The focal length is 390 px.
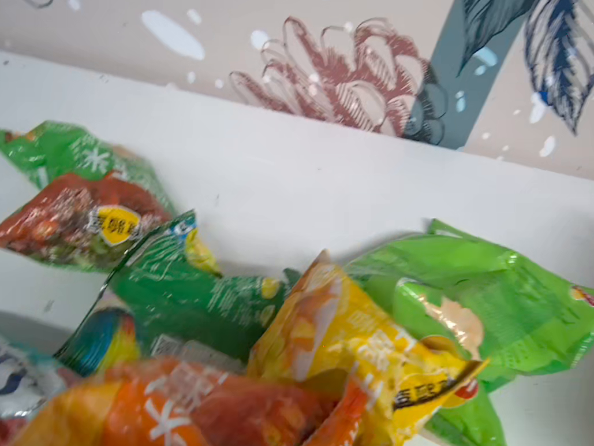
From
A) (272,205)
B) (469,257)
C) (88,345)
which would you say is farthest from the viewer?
(272,205)

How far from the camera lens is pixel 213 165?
0.395 m

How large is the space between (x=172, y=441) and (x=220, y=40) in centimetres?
42.4

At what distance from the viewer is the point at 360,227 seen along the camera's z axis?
0.378 meters

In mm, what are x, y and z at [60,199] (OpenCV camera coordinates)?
(-144, -12, 253)

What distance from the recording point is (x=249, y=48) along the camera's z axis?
1.464ft

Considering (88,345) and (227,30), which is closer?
(88,345)

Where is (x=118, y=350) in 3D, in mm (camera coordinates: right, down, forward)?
(-98, 66, 219)

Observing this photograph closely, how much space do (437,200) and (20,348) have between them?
38.1 centimetres

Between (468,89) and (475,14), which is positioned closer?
(475,14)

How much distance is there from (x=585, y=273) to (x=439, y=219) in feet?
0.554

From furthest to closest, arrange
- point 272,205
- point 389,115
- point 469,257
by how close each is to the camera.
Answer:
point 389,115, point 272,205, point 469,257

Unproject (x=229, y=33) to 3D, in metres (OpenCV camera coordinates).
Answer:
(-0.069, -0.186, 0.436)

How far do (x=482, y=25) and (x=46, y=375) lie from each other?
1.561ft

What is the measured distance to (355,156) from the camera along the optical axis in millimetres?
448

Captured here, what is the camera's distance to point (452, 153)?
0.493m

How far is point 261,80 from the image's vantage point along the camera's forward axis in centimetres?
46.9

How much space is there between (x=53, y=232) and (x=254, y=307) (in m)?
0.130

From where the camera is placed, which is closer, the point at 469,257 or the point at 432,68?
the point at 469,257

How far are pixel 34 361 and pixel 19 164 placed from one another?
135 millimetres

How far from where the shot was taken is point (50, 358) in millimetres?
216

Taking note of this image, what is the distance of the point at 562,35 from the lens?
1.381ft

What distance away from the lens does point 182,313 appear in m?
0.226
